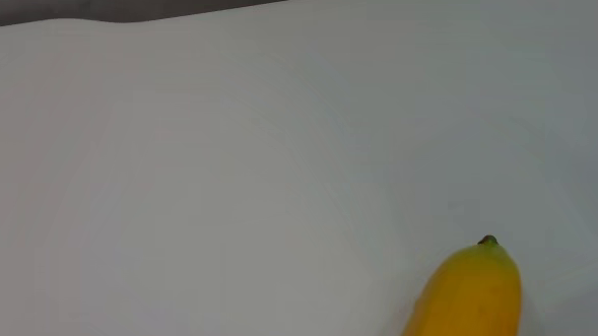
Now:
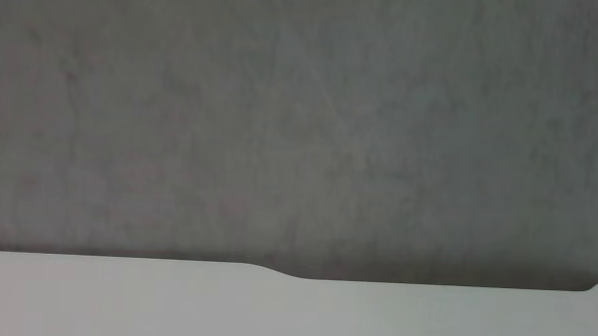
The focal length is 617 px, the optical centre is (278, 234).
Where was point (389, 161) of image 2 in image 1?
out of view
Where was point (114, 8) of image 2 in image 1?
out of view
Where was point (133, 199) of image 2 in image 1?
out of view
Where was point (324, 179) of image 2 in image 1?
out of view
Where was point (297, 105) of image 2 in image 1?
out of view
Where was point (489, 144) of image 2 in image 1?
out of view
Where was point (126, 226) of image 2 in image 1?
out of view
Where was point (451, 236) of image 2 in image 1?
out of view
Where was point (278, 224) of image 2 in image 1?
out of view
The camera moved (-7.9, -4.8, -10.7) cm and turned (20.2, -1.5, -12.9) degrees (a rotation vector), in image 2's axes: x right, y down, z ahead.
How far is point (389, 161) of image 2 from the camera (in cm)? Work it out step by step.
In image 1: out of view, so can't triangulate
Depth by eye ≈ 50.4 cm
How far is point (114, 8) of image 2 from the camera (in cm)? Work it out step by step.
In image 1: out of view, so can't triangulate
Depth by eye ≈ 41.0 cm
